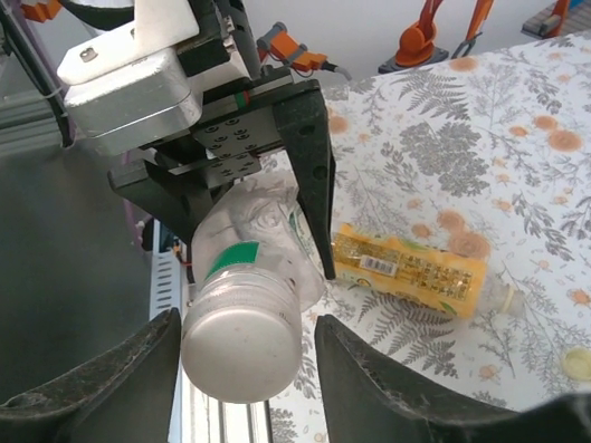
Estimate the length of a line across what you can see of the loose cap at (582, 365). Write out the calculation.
True size: about 3.2 cm
Opposite edges: (582, 348), (582, 381)
Apparent size = 381 - 348 = 33 px
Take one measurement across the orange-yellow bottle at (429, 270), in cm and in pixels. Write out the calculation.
True size: about 5.7 cm
Opposite edges: (420, 303), (436, 249)
Apparent size = sqrt((436 - 420)^2 + (303 - 249)^2) = 56 px
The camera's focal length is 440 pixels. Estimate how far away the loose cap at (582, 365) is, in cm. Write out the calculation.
Distance = focal length * true size / apparent size = 440 * 3.2 / 33 = 42.7 cm
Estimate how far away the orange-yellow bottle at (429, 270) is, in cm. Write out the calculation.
Distance = focal length * true size / apparent size = 440 * 5.7 / 56 = 44.8 cm
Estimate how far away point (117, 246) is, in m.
0.618
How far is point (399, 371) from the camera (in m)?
0.094
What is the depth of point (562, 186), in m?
0.533
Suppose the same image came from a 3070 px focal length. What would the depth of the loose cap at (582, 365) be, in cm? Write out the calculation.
Distance = focal length * true size / apparent size = 3070 * 3.2 / 33 = 297.7 cm
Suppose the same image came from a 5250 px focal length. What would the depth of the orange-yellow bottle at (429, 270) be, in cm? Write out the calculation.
Distance = focal length * true size / apparent size = 5250 * 5.7 / 56 = 534.4 cm
